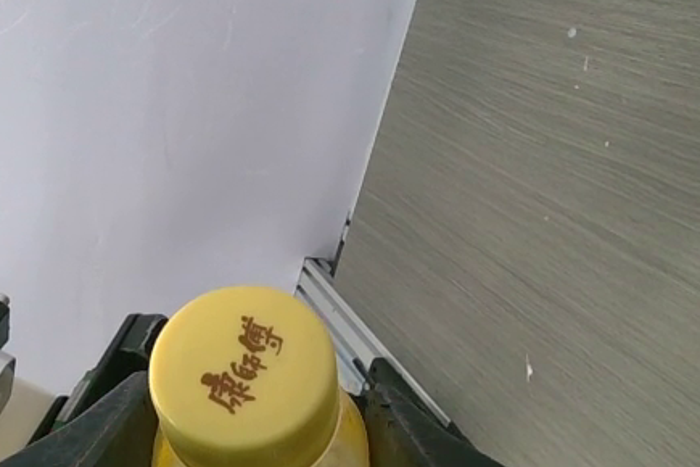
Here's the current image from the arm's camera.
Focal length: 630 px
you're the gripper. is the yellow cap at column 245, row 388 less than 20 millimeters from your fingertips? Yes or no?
no
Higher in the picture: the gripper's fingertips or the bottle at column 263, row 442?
the gripper's fingertips
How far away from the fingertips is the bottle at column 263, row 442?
about 0.043 meters
